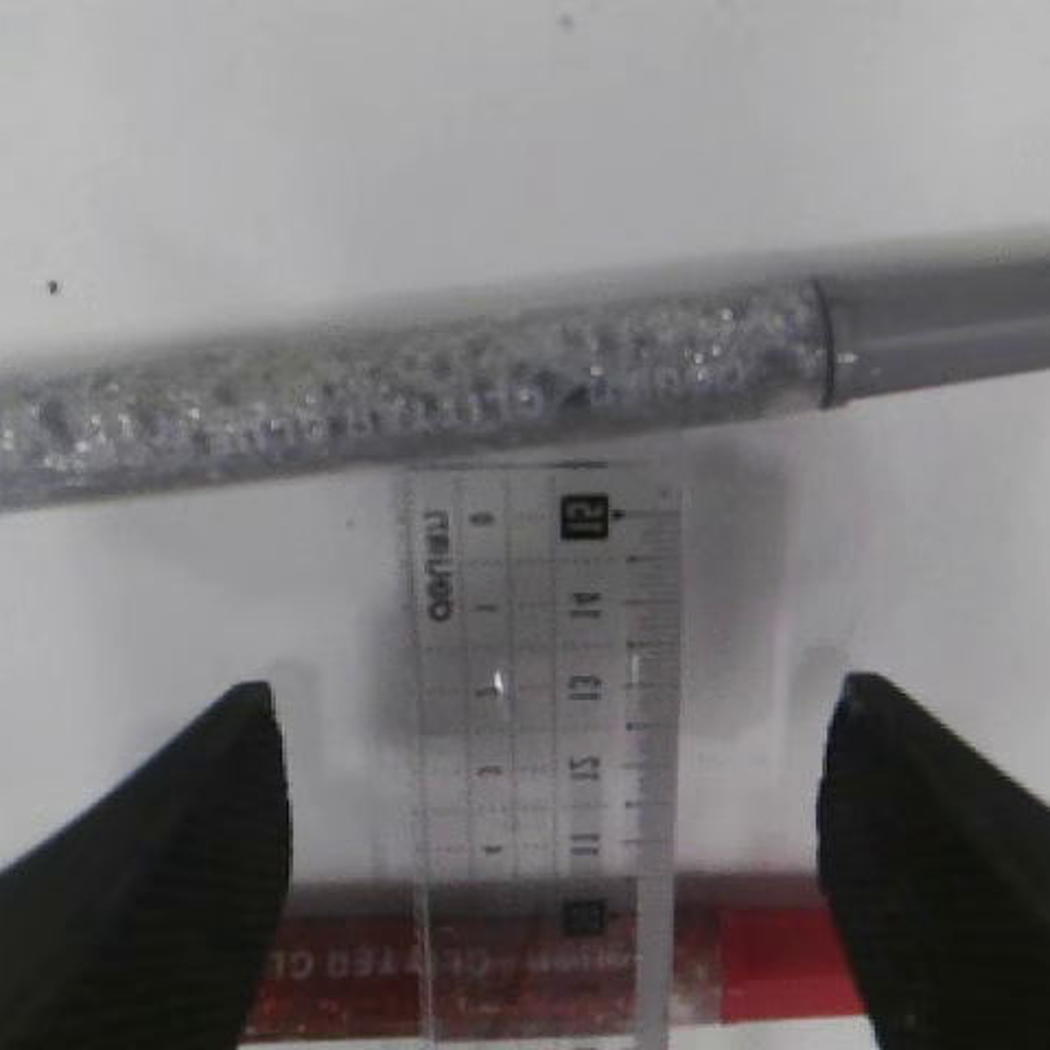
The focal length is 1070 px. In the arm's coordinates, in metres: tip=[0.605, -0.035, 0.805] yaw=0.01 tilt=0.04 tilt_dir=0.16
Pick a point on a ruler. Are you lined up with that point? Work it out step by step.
Ruler: pixel (545, 659)
Where the gripper would land: (550, 710)
Gap right in the picture ≈ -0.001 m
Gap up in the picture ≈ 0.008 m
Picture right, in the arm's axes = (cos(yaw), sin(yaw)) = (cos(0.01), sin(0.01)) = (1.000, 0.010)
Picture up, in the arm's axes = (-sin(yaw), cos(yaw)) = (-0.010, 1.000)
Move = gap right · picture right + gap up · picture up = -0.001 · (1.000, 0.010) + 0.008 · (-0.010, 1.000) = (-0.001, 0.008) m
Target = tip + move = (0.605, -0.035) + (-0.001, 0.008) = (0.604, -0.027) m
Distance to move = √((-0.001)² + 0.008²) = 0.008 m
Lined up (within 0.02 m)? 0.008 < 0.02, so yes
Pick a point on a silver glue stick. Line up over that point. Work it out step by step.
Silver glue stick: pixel (405, 394)
Where the gripper would land: (550, 710)
Gap right in the picture ≈ -0.015 m
Gap up in the picture ≈ 0.037 m
Picture right, in the arm's axes = (cos(yaw), sin(yaw)) = (cos(0.01), sin(0.01)) = (1.000, 0.010)
Picture up, in the arm's axes = (-sin(yaw), cos(yaw)) = (-0.010, 1.000)
Move = gap right · picture right + gap up · picture up = -0.015 · (1.000, 0.010) + 0.037 · (-0.010, 1.000) = (-0.015, 0.037) m
Target = tip + move = (0.605, -0.035) + (-0.015, 0.037) = (0.590, 0.002) m
Distance to move = √((-0.015)² + 0.037²) = 0.040 m
Lined up before the move (within 0.02 m)? 0.040 ≥ 0.02, so no
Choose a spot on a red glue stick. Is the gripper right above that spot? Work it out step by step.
Red glue stick: pixel (515, 972)
Where the gripper would land: (550, 710)
Gap right in the picture ≈ -0.005 m
Gap up in the picture ≈ -0.036 m
Picture right, in the arm's axes = (cos(yaw), sin(yaw)) = (cos(0.01), sin(0.01)) = (1.000, 0.010)
Picture up, in the arm's axes = (-sin(yaw), cos(yaw)) = (-0.010, 1.000)
Move = gap right · picture right + gap up · picture up = -0.005 · (1.000, 0.010) + (-0.036) · (-0.010, 1.000) = (-0.005, -0.036) m
Target = tip + move = (0.605, -0.035) + (-0.005, -0.036) = (0.600, -0.071) m
Distance to move = √((-0.005)² + (-0.036)²) = 0.036 m
Lined up (within 0.02 m)? 0.036 ≥ 0.02, so no
